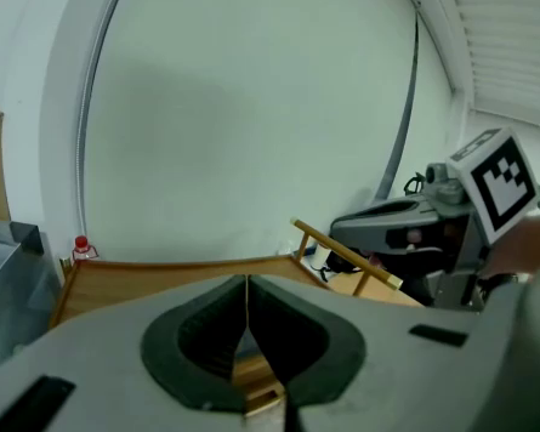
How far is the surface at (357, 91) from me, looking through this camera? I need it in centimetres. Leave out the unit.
77.6
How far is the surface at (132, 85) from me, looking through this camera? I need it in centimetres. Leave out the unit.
30.4
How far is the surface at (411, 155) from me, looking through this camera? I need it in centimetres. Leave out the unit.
132.1
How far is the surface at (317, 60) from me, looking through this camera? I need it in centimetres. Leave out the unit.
56.8
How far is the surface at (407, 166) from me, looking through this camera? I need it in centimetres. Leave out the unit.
133.2
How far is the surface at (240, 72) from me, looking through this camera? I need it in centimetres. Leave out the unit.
44.4
